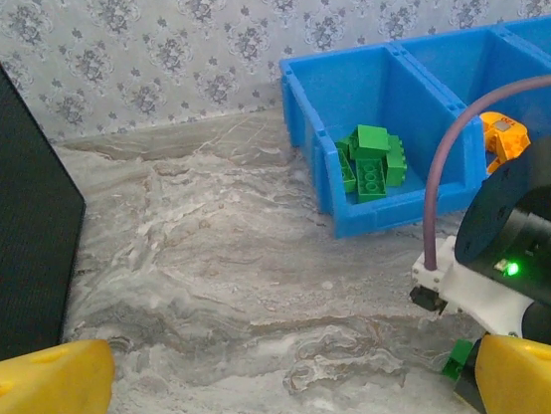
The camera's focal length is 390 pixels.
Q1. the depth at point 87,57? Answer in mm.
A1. That's 566 millimeters.

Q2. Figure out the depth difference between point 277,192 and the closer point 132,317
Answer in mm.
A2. It's 109 millimeters farther away.

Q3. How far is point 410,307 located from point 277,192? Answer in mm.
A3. It's about 214 millimeters.

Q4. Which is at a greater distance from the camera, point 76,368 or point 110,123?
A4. Point 110,123 is farther.

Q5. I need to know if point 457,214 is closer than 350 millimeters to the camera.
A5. No

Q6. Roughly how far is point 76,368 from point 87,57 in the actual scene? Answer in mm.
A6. roughly 592 millimeters

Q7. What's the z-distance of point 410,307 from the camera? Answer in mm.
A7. About 370 millimeters.

